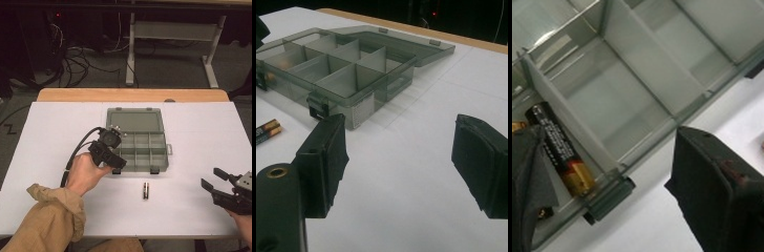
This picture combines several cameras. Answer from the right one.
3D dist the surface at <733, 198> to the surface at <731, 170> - 0.7 cm
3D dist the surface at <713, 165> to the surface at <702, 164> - 0.5 cm
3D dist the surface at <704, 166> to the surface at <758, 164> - 18.5 cm
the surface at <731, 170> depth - 8.1 cm
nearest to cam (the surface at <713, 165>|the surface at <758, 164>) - the surface at <713, 165>
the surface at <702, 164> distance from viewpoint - 9.0 cm
